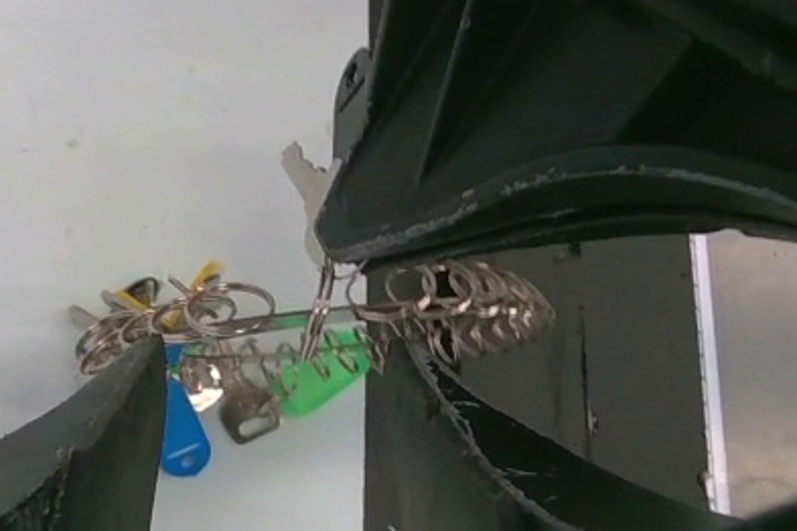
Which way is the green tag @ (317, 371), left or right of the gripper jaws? Right, that's it.
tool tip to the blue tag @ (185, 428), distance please Estimated at 7 inches.
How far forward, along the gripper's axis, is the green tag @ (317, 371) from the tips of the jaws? I'd say 4 inches.
